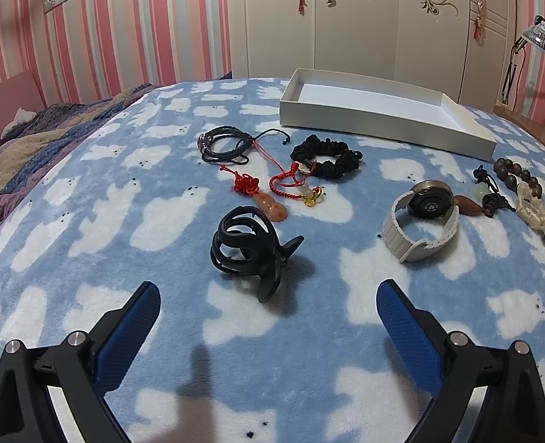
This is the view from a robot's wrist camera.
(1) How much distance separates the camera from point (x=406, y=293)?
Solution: about 153 mm
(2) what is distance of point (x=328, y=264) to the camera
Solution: about 174 mm
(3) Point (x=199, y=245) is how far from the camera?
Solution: about 185 mm
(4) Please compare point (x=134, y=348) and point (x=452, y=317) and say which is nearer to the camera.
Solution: point (x=134, y=348)
